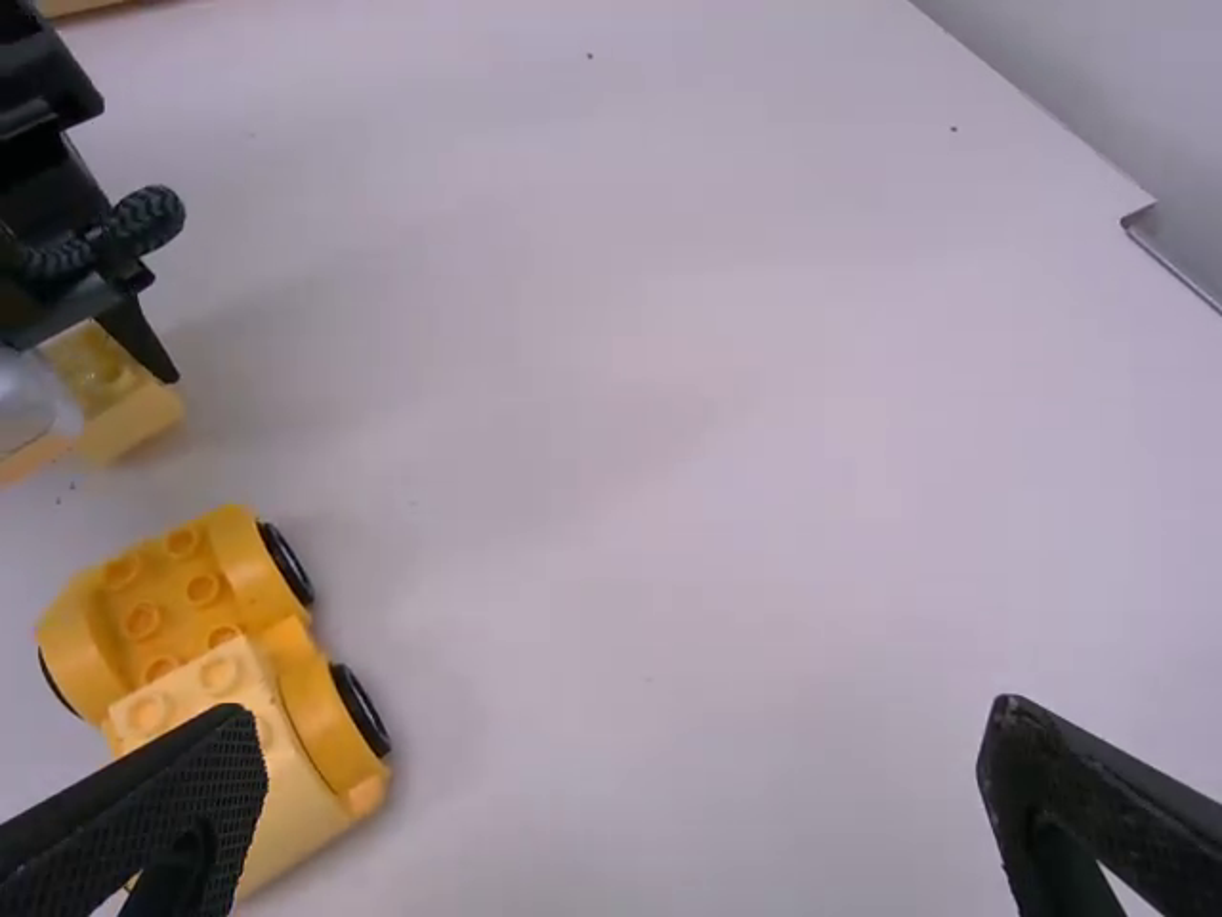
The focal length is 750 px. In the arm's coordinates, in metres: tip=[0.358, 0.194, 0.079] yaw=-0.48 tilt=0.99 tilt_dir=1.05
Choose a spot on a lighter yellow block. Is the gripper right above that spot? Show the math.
Lighter yellow block: pixel (302, 818)
Spot straight below the gripper: (590, 829)
Offset right in the image ≈ -0.066 m
Offset up in the image ≈ -0.001 m
Image right, in the arm's axes = (cos(yaw), sin(yaw)) = (cos(-0.48), sin(-0.48)) = (0.887, -0.462)
Image up, in the arm's axes = (-sin(yaw), cos(yaw)) = (0.462, 0.887)
Move = offset right * image right + offset up * image up = -0.066 * (0.887, -0.462) + (-0.001) * (0.462, 0.887) = (-0.059, 0.030) m
New position = tip + move = (0.358, 0.194) + (-0.059, 0.030) = (0.299, 0.224) m
Distance to move = sqrt((-0.059)^2 + 0.030^2) = 0.066 m
Lined up (within 0.02 m)? 0.066 >= 0.02, so no
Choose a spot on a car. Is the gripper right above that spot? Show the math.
Car: pixel (184, 621)
Spot straight below the gripper: (590, 829)
Offset right in the image ≈ -0.108 m
Offset up in the image ≈ 0.047 m
Image right, in the arm's axes = (cos(yaw), sin(yaw)) = (cos(-0.48), sin(-0.48)) = (0.887, -0.462)
Image up, in the arm's axes = (-sin(yaw), cos(yaw)) = (0.462, 0.887)
Move = offset right * image right + offset up * image up = -0.108 * (0.887, -0.462) + 0.047 * (0.462, 0.887) = (-0.074, 0.092) m
New position = tip + move = (0.358, 0.194) + (-0.074, 0.092) = (0.284, 0.286) m
Distance to move = sqrt((-0.074)^2 + 0.092^2) = 0.118 m
Lined up (within 0.02 m)? 0.118 >= 0.02, so no
